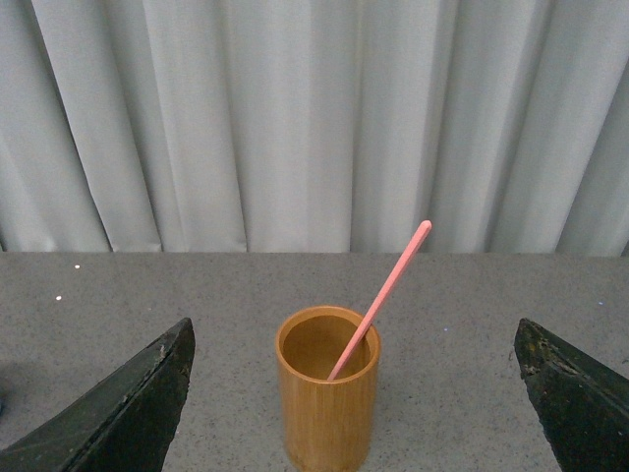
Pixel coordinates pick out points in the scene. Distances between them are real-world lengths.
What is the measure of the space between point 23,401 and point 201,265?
272 mm

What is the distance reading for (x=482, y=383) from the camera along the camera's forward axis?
41.6 centimetres

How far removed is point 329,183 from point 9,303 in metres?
0.47

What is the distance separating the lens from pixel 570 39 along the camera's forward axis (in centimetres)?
51.1

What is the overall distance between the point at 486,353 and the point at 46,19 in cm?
63.7

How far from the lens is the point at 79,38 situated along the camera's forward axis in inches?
18.20

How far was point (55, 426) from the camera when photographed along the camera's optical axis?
0.210 feet

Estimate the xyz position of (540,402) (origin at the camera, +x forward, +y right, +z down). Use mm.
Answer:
(90, 52, 37)

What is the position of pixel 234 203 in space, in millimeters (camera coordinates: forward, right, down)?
(594, -122, -57)

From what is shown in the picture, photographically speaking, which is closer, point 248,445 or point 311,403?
point 311,403

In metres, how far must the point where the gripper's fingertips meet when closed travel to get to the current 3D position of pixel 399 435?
0.32

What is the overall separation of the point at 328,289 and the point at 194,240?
0.23 m

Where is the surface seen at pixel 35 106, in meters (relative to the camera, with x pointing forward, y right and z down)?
(0.512, -0.369, -0.177)

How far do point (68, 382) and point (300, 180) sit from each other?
376mm

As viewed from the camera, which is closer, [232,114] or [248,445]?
[248,445]

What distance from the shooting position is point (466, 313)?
1.674ft

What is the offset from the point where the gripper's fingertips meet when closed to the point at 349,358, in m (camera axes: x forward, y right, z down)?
(0.216, 0.020, 0.073)

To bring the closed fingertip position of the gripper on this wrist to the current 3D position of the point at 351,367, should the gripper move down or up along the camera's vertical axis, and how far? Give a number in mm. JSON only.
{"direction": "down", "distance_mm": 84}

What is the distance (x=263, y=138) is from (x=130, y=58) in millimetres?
201

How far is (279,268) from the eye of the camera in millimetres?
595

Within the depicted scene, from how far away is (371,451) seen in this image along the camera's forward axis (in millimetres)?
353

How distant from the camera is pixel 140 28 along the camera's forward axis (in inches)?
19.26

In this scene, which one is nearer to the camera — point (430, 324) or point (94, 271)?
point (430, 324)

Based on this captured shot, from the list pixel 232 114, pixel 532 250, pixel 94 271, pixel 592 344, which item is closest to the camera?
pixel 592 344

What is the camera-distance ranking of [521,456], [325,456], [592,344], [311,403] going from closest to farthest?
[311,403] → [325,456] → [521,456] → [592,344]

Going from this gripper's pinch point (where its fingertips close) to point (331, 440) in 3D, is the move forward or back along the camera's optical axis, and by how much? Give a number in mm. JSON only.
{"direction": "forward", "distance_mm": 199}

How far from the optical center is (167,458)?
0.35 metres
